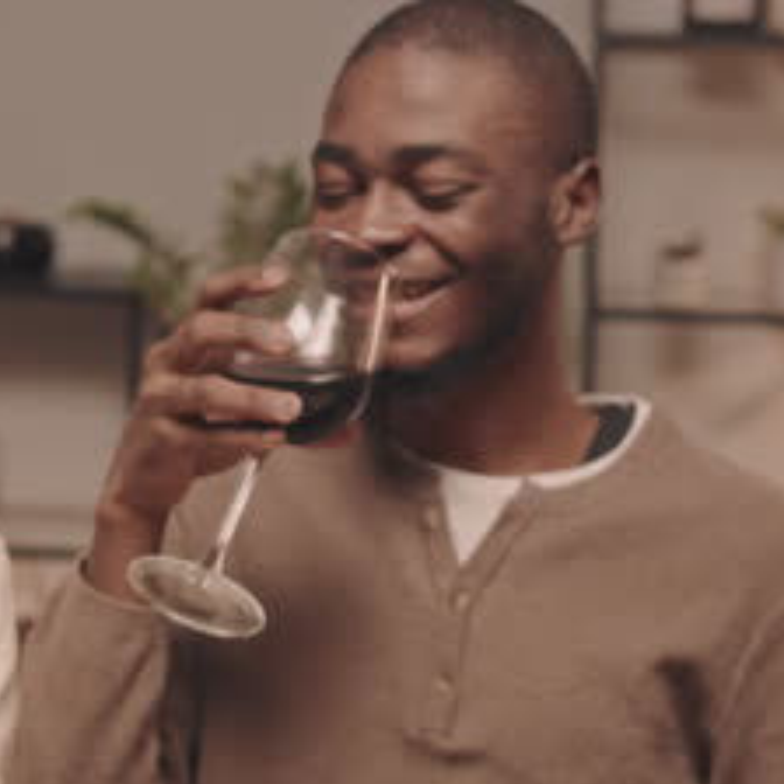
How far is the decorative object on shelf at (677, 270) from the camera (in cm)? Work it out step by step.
Opposite edges: (684, 233), (684, 309)
True span ≈ 14.8 cm
Apparent span = 309 − 233 = 76 px
Focal length ≈ 1830 px
Depth = focal length × true span / apparent span = 1830 × 14.8 / 76 = 356.4 cm
